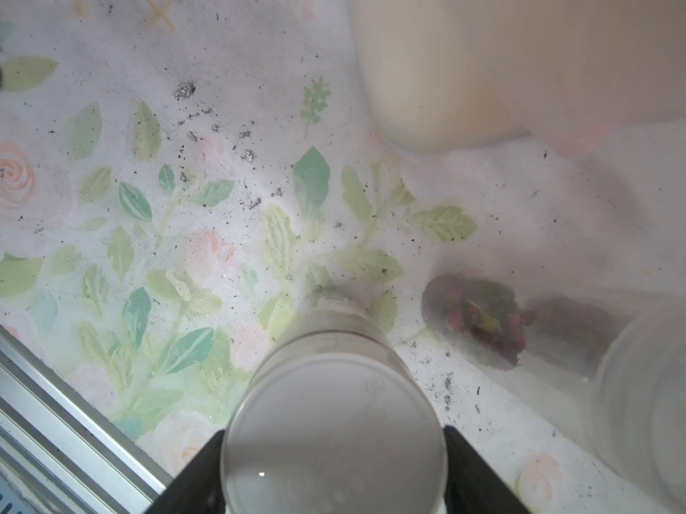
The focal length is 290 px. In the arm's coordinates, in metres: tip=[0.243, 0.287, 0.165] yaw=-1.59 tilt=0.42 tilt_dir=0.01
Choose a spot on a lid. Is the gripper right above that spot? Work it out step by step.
Lid: at (333, 452)
Going straight down, the gripper lands at: (335, 442)
Gap right in the image: about -0.001 m
Gap up in the image: about 0.004 m
Image right, in the arm's axes = (cos(yaw), sin(yaw)) = (cos(-1.59), sin(-1.59)) = (-0.019, -1.000)
Image up, in the arm's axes = (-sin(yaw), cos(yaw)) = (1.000, -0.019)
Move = gap right * image right + gap up * image up = -0.001 * (-0.019, -1.000) + 0.004 * (1.000, -0.019) = (0.004, 0.001) m
New position = tip + move = (0.243, 0.287) + (0.004, 0.001) = (0.247, 0.288) m
Distance to move = sqrt(0.004^2 + 0.001^2) = 0.004 m
Lined up (within 0.02 m)? 0.004 < 0.02, so yes
